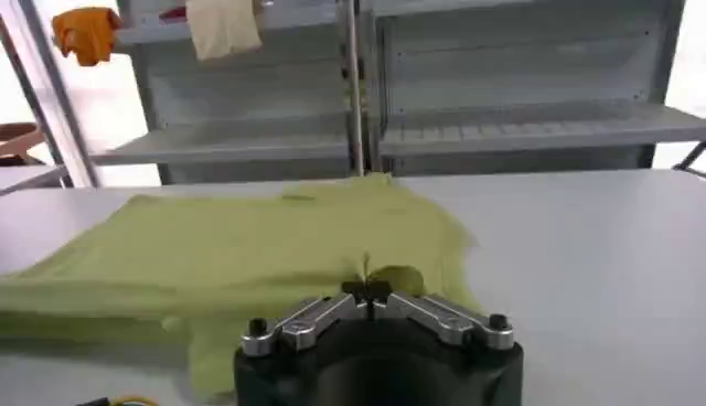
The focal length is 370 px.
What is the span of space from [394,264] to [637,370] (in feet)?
0.701

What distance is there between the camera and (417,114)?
1377 mm

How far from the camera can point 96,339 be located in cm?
32.2

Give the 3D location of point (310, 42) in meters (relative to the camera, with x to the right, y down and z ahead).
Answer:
(-0.171, -0.610, 1.328)

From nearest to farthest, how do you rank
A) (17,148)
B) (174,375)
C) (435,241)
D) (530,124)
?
1. (174,375)
2. (435,241)
3. (530,124)
4. (17,148)

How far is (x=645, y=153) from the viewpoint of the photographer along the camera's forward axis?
1.280 m

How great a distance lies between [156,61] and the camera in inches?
56.42

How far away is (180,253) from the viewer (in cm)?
44.2

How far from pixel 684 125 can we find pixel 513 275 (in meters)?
0.986

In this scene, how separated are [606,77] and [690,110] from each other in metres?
0.305

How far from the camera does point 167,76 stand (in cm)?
145.3

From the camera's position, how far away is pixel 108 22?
1055 millimetres

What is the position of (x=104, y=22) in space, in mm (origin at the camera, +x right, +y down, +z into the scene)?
(-733, -541, 1046)

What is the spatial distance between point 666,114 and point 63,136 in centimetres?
264.7

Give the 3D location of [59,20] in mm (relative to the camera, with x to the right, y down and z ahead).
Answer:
(-871, -552, 1057)

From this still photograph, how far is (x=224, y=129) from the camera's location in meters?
1.404

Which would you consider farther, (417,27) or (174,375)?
(417,27)

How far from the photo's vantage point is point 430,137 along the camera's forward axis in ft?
3.542

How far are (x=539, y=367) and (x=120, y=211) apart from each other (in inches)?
23.84

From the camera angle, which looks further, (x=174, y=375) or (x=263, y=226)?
(x=263, y=226)

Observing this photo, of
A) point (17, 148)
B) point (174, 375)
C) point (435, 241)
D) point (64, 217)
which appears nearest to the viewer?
point (174, 375)

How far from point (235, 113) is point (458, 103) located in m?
0.877

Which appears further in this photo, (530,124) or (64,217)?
(530,124)
